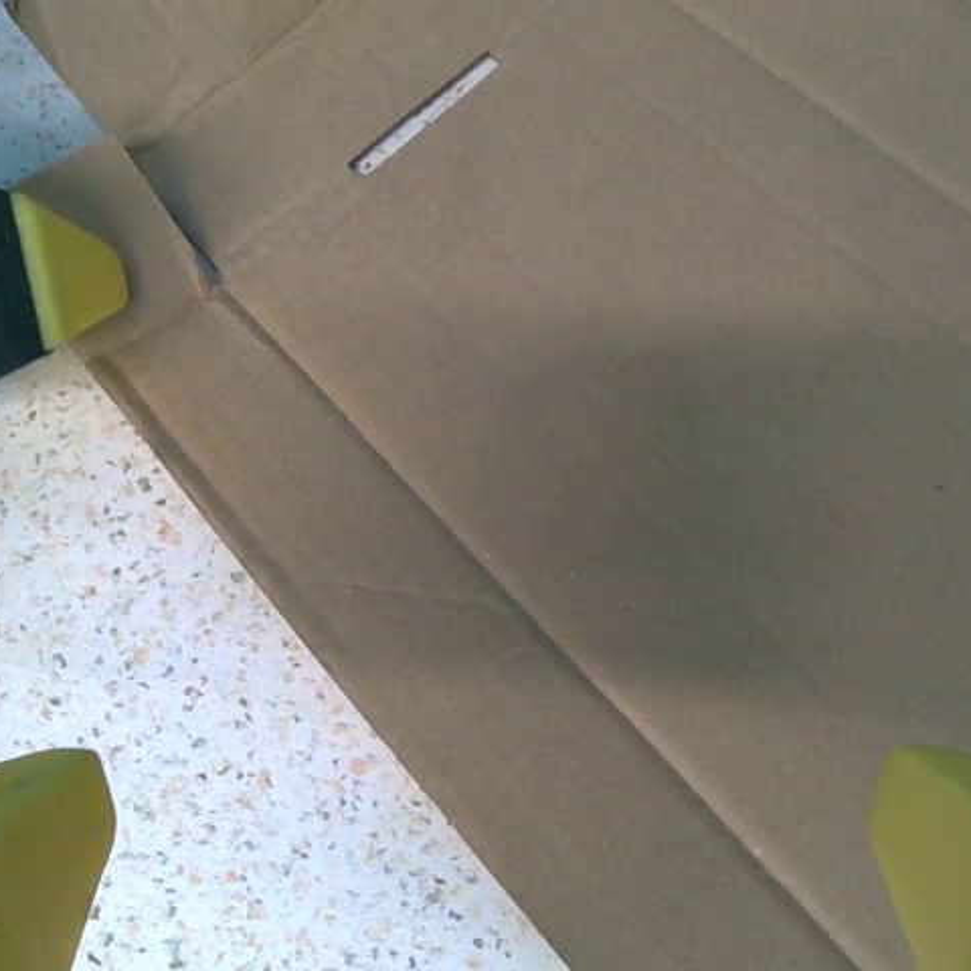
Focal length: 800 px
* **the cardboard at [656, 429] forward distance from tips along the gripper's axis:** 125 millimetres
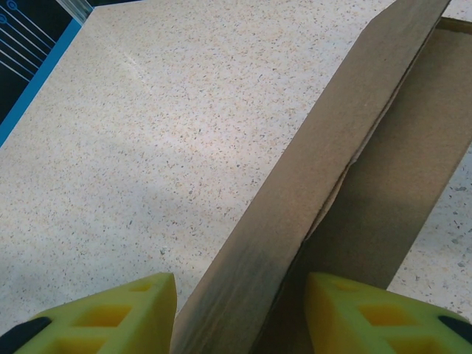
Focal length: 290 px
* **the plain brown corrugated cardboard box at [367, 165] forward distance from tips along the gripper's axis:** 23 millimetres
